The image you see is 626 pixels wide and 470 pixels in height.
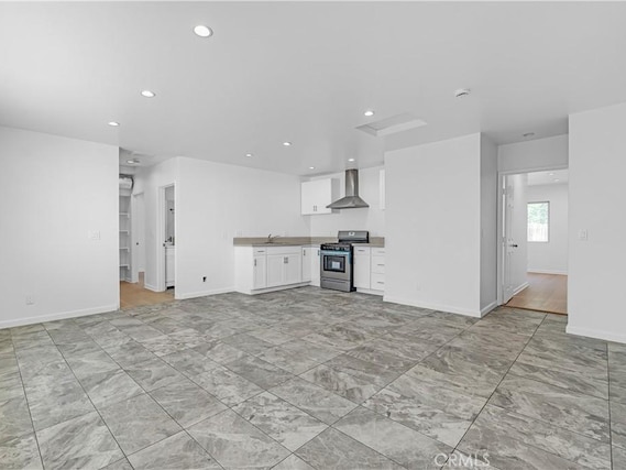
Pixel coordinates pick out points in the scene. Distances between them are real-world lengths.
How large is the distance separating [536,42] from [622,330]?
3044 millimetres

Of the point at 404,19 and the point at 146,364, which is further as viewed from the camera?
the point at 146,364

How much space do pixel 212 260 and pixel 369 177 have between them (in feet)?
11.5

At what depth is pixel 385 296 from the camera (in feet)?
16.8

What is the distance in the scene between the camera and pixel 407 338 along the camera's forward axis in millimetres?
3380

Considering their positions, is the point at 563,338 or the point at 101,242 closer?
the point at 563,338

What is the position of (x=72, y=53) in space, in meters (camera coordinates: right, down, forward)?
(-1.73, -1.31, 2.25)

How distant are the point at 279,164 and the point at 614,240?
4.97 metres

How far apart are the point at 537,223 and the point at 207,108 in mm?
9802

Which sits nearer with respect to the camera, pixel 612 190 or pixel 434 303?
pixel 612 190

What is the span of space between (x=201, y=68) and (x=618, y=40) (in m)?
2.99

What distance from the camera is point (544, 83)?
2.75m

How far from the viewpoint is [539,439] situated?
1742mm

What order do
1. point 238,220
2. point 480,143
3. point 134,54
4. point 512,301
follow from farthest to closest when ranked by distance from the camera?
1. point 238,220
2. point 512,301
3. point 480,143
4. point 134,54

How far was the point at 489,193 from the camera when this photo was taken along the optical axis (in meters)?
4.49

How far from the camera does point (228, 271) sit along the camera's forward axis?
6.05 meters

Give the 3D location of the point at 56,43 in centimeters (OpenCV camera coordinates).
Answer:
(-175, -131, 214)

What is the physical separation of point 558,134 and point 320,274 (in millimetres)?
4493

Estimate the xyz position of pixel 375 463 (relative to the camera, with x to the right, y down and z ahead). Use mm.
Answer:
(309, 1127, 1546)

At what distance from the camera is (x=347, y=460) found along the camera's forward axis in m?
1.57

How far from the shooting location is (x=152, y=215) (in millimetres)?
6304

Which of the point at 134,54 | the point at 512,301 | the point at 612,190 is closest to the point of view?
the point at 134,54

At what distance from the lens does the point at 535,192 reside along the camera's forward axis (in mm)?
9315
